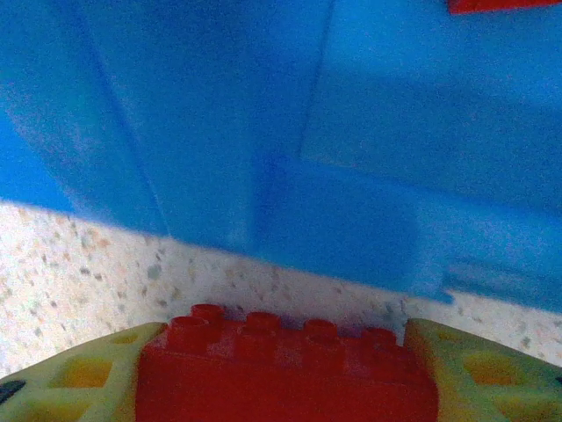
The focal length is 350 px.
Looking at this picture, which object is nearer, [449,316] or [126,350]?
[126,350]

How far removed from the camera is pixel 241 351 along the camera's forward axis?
77mm

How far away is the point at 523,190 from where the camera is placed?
10.1 cm

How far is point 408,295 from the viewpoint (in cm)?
10.2

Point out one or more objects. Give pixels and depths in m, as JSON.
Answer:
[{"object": "red brick", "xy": [284, 374], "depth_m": 0.073}]

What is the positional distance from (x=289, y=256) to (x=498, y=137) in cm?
7.1

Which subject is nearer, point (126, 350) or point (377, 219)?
point (126, 350)

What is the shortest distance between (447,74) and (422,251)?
0.174ft

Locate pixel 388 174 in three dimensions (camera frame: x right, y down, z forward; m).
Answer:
(0.032, -0.012, 0.103)

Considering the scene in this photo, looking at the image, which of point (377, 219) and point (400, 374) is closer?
point (400, 374)

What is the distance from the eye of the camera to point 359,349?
0.277ft

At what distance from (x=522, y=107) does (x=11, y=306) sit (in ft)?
0.55

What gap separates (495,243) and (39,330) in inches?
5.54

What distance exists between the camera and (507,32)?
101 millimetres

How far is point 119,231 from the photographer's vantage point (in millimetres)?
107

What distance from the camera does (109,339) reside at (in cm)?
8.0

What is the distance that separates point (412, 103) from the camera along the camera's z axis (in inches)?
4.03

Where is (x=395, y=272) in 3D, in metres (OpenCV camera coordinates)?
(0.033, 0.017, 0.100)
